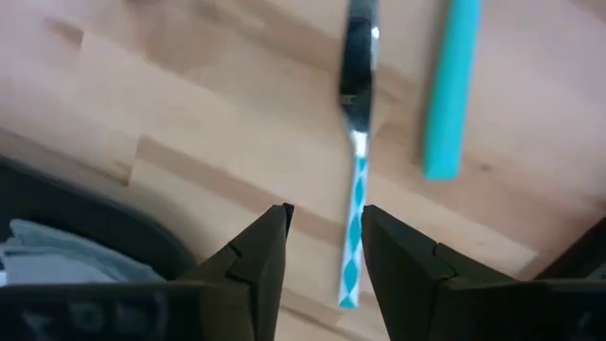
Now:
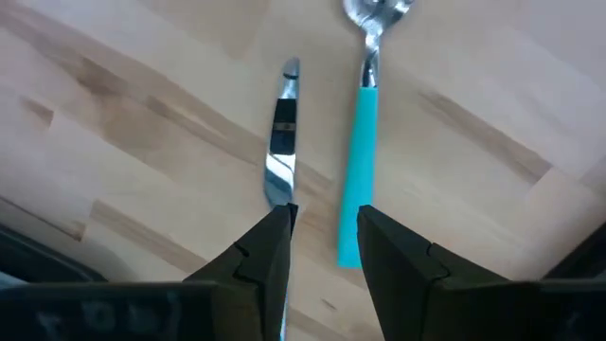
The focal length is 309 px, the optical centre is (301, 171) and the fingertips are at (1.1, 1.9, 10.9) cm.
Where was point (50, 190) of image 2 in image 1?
[88, 129]
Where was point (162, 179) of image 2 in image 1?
[217, 102]
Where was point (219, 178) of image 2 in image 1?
[285, 94]
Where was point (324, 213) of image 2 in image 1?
[406, 124]
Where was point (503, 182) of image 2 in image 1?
out of view
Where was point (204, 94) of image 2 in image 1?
out of view
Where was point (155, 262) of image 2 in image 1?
[218, 204]
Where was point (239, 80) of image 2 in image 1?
out of view
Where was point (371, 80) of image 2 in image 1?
out of view
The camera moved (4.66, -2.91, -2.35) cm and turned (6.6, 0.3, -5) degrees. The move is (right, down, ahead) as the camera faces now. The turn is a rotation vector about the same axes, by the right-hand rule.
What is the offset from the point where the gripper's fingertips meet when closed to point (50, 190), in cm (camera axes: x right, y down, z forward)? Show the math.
Match in image 1: (88, 129)
Lens distortion: small
Without the rotation = (88, 129) rotated by (-6.6, -0.3, 5) degrees = (91, 146)
Parallax in y = 146 - 190 = -44 px
Pixels from centre = 146 - 171 = -25 px
Depth = (focal length * move down - pixels from centre * move ahead) / parallax = (309 * (-2.91) - (-25) * (-2.35)) / (-44) = (-899.19 - 58.75) / (-44) = -957.94 / (-44) = 21.8 cm
Right of the camera ≈ -17.9 cm
Down from the camera ≈ 1.4 cm
Offset = (right, down, depth) - fingertips = (-17.9, 1.4, 21.8) - (1.1, 1.9, 10.9) = (-19.0, -0.5, 10.9) cm
Would the fingertips close on that exact spot? no
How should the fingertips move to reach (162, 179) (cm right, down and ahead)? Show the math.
Match in image 1: (217, 102)
Lens distortion: small
Without the rotation = (217, 102) rotated by (-6.6, -0.3, 5) degrees = (222, 132)
Parallax in x = 222 - 162 = 60 px
Pixels from centre = 222 - 301 = -79 px
Depth = (focal length * move right - pixels from centre * move ahead) / parallax = (309 * 4.66 - (-79) * (-2.35)) / 60 = (1439.94 - 185.65) / 60 = 1254.29 / 60 = 20.9 cm
Right of the camera = (x - centre x) * depth / focal length = (162 - 301) * 20.9 / 309 = -9.4 cm
Down from the camera = (y - centre y) * depth / focal length = (179 - 171) * 20.9 / 309 = 0.5 cm
Offset = (right, down, depth) - fingertips = (-9.4, 0.5, 20.9) - (1.1, 1.9, 10.9) = (-10.5, -1.4, 10.0) cm
Would the fingertips close on that exact spot? no
